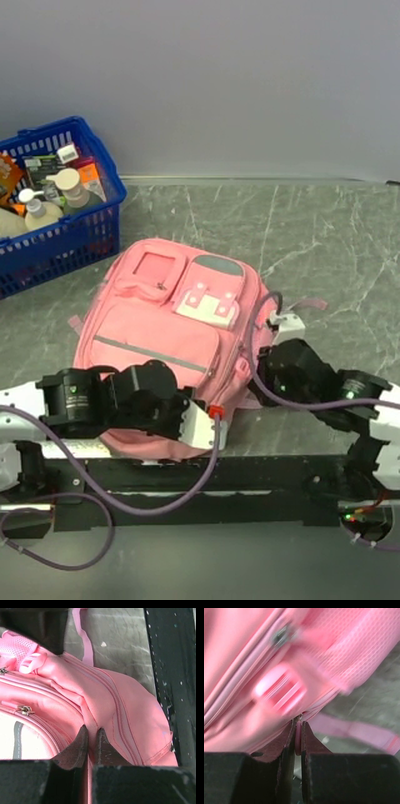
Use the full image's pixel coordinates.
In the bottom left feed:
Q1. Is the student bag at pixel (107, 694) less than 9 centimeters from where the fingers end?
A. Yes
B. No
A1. A

